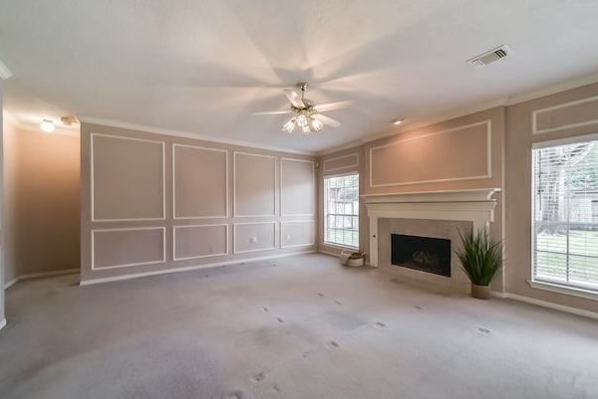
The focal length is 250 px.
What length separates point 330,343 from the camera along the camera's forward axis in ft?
7.29

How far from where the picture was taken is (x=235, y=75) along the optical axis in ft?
8.38

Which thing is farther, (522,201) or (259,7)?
(522,201)

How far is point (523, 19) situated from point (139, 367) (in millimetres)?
3894

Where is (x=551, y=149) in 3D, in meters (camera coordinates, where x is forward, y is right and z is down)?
(3.10, 3.07, -0.61)

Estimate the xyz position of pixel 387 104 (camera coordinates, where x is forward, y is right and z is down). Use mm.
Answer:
(3466, 1214, -1311)

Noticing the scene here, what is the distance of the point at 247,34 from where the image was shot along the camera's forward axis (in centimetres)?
196

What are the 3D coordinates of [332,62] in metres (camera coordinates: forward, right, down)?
(2.35, 0.31, -1.30)

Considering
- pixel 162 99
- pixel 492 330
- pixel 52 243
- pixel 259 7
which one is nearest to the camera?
pixel 259 7

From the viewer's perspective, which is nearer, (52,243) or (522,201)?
(522,201)

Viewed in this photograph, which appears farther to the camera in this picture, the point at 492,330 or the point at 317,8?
the point at 492,330

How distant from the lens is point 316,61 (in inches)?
91.2

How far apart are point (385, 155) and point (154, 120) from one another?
13.6ft

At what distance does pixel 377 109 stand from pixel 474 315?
2.87m

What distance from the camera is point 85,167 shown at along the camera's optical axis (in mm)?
3830

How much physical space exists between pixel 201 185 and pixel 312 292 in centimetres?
299

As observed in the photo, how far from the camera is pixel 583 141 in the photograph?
2857 millimetres

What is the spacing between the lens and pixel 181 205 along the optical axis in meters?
4.66

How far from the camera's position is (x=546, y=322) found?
2.64 m

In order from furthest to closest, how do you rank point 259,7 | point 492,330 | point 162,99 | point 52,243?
point 52,243
point 162,99
point 492,330
point 259,7

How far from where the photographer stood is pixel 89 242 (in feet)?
12.6

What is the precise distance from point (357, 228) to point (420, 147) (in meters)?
2.18

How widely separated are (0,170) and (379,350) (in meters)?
4.13
